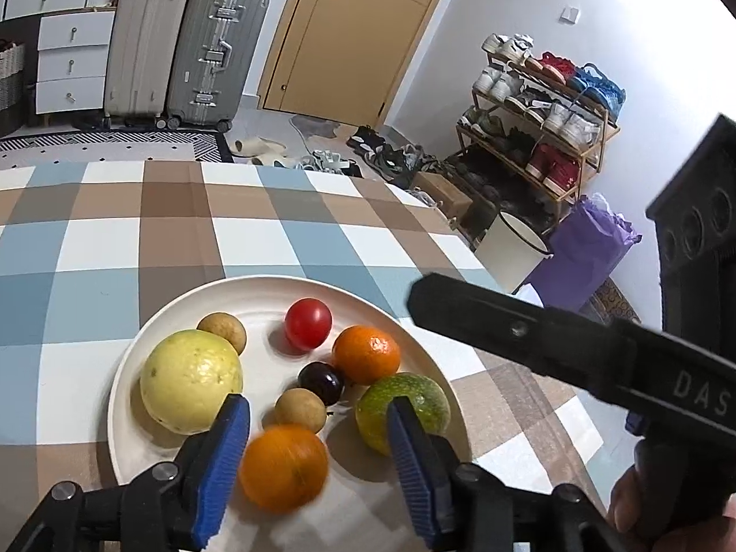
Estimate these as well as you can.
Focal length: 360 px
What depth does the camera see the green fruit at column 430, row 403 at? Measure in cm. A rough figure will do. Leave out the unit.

16

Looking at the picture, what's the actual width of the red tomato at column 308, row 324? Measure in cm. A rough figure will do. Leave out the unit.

3

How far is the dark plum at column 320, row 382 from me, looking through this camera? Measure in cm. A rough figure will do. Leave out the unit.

18

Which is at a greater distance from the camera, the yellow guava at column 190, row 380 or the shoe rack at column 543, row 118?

shoe rack

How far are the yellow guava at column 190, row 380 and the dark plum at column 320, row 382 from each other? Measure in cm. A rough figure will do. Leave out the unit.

7

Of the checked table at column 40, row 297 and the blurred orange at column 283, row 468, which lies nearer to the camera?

blurred orange

